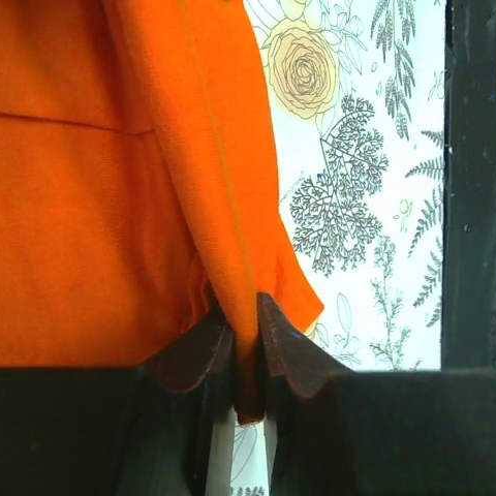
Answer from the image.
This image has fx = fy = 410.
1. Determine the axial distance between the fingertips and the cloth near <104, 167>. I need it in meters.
0.016 m
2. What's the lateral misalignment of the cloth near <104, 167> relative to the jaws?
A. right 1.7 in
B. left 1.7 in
B
